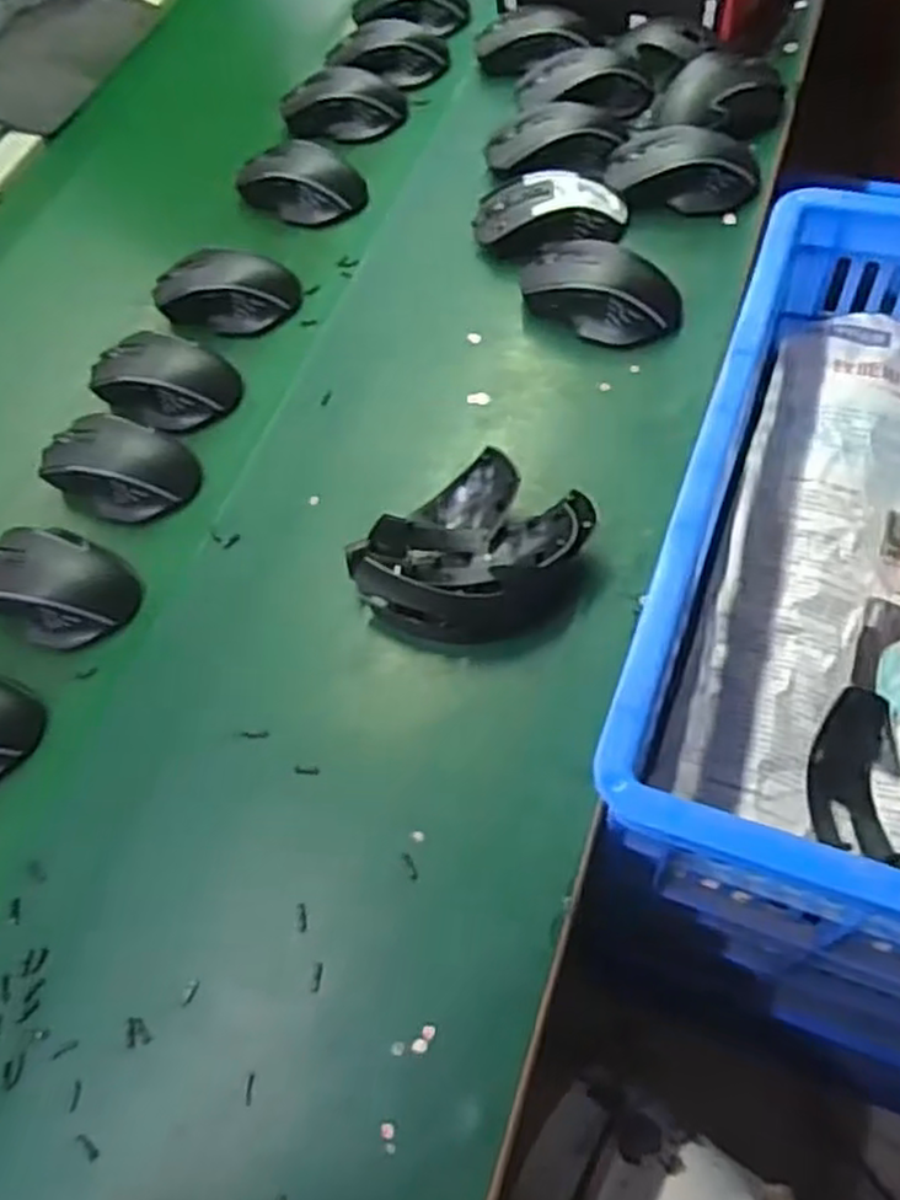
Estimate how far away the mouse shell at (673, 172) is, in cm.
69.6
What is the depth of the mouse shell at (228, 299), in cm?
70.3
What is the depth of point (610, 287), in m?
0.622
